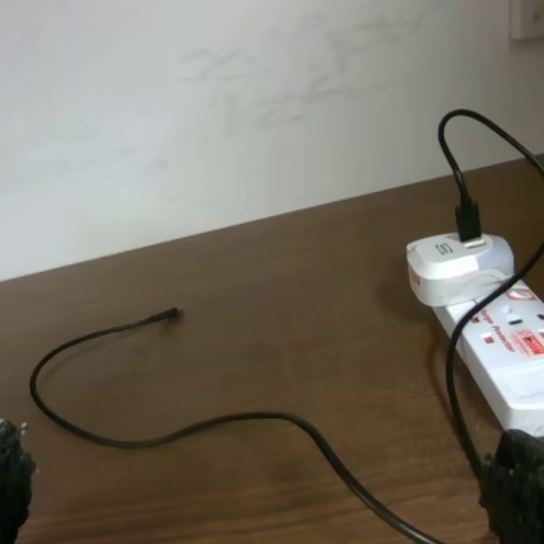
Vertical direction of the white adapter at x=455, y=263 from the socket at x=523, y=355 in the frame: up
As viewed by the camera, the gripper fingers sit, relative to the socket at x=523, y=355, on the left.
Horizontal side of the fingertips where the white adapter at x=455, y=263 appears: right
